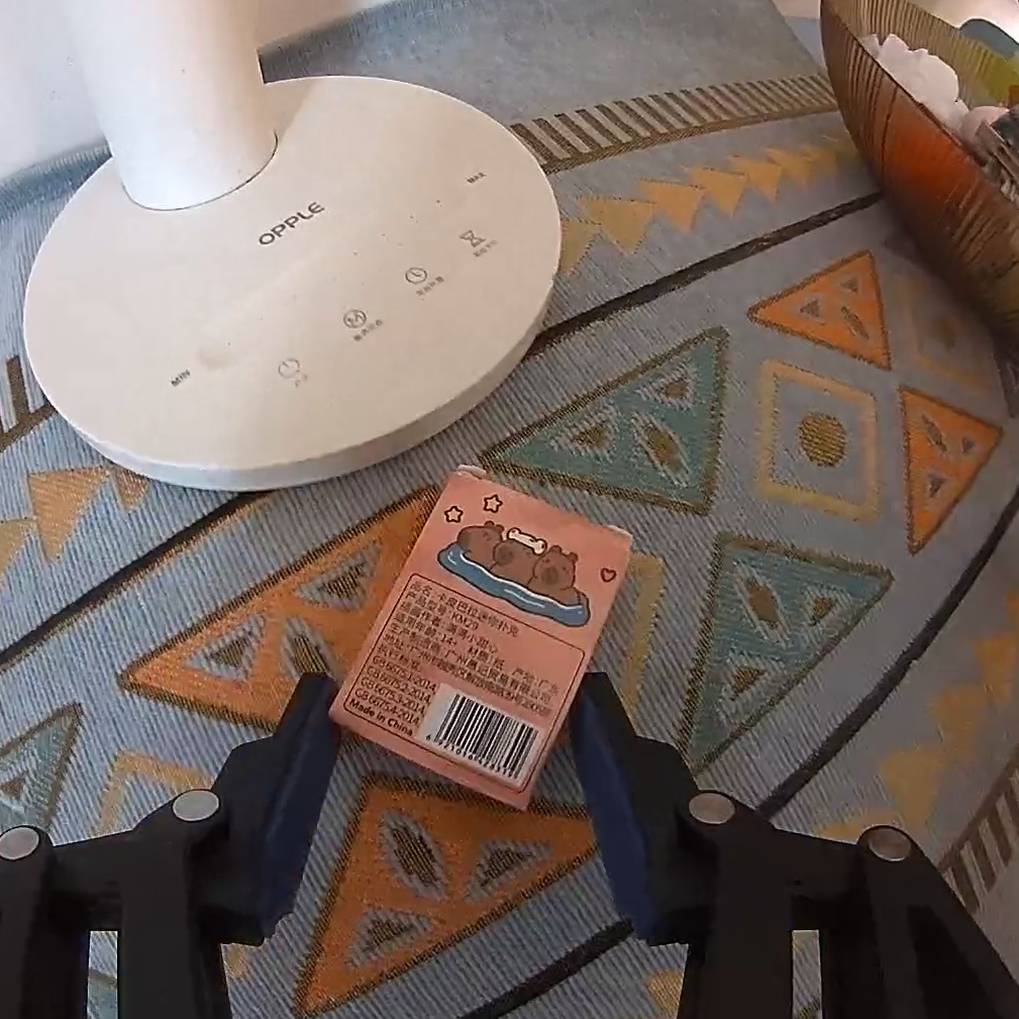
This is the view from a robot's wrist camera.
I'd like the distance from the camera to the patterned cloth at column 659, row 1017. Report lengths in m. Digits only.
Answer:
0.104
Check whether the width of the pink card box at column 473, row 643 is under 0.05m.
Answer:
Yes
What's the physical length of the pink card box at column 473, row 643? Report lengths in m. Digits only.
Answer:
0.056
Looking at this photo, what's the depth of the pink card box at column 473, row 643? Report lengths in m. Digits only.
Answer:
0.113
